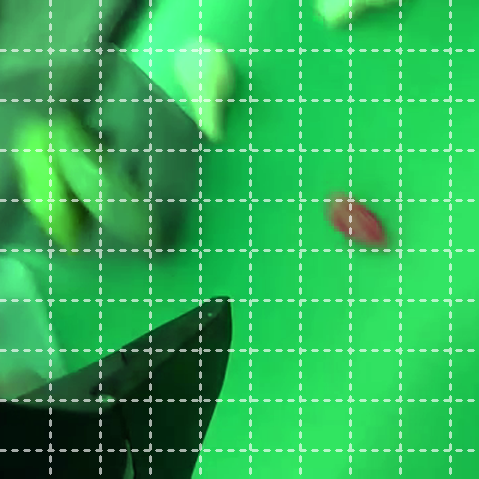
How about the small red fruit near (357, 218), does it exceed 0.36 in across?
yes
